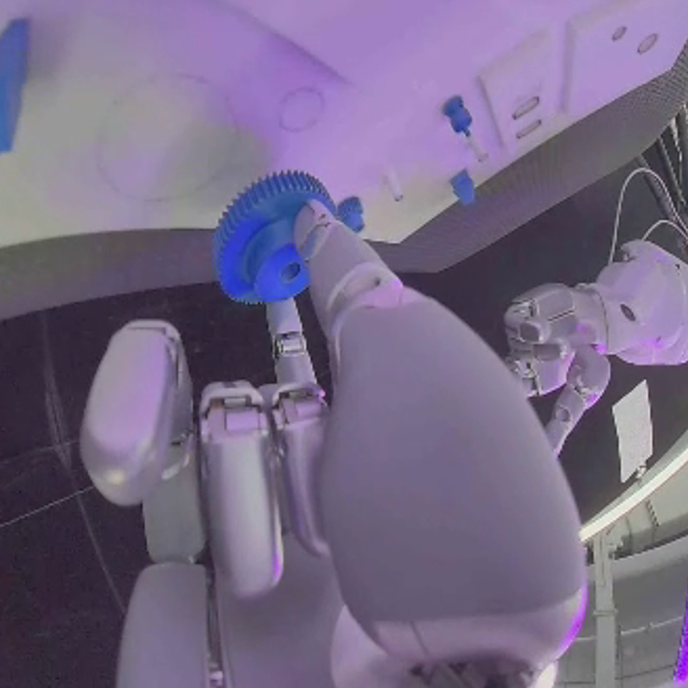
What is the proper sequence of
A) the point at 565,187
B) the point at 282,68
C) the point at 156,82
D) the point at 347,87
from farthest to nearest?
the point at 565,187 → the point at 347,87 → the point at 282,68 → the point at 156,82

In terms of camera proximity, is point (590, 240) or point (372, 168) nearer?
point (372, 168)

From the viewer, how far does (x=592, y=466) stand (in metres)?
0.810

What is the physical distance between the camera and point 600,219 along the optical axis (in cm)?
54.7

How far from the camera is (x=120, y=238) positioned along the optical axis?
131 millimetres

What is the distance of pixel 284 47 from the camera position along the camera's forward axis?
0.086 meters

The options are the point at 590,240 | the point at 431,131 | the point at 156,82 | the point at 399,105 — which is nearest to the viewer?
the point at 156,82

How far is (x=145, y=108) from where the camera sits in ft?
0.261

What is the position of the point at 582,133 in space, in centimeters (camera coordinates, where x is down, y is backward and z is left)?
(-20.5, -22.7, -27.9)

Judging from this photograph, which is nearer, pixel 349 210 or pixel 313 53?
pixel 313 53

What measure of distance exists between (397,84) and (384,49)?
2.6cm

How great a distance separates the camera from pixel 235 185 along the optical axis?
0.486 ft

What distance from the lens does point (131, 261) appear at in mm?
156

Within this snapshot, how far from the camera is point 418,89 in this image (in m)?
0.130

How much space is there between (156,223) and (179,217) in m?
0.014

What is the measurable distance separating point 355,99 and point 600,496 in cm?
138.5

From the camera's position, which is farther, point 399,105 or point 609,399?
point 609,399

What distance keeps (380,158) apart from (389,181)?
24 mm

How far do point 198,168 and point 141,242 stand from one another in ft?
0.198

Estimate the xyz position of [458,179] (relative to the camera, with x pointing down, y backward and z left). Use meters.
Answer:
(-0.129, -0.243, -0.109)

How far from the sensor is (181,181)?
123 millimetres

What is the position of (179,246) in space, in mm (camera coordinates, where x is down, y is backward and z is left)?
(-53, -172, 113)

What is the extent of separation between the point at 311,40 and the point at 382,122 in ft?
0.245
